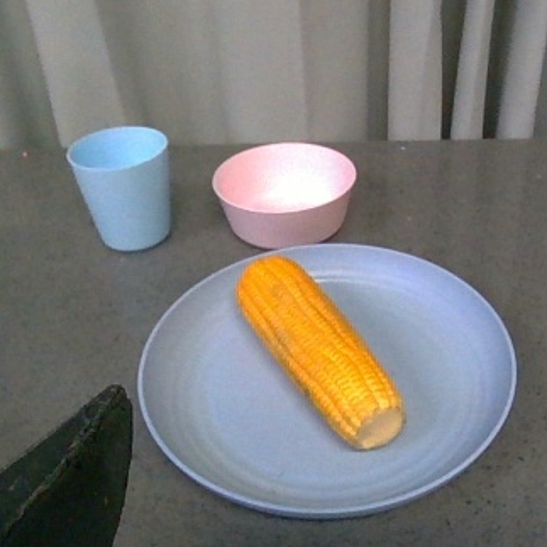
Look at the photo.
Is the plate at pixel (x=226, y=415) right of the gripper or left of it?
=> Left, I think.
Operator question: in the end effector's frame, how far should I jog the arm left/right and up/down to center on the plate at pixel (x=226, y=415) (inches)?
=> Move the gripper 3.3 in left and 8.4 in down.
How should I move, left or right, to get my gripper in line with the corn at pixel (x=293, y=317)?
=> Left, judging by the image.
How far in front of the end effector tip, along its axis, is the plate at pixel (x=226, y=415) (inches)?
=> Around 8.6 in forward.
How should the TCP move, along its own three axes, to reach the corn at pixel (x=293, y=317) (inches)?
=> Measured from the fingertips in the gripper's own frame, the corn at pixel (x=293, y=317) lies 1.7 in left, 6.6 in down and 10.0 in forward.
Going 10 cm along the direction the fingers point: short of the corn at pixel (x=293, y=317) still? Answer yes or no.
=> Yes
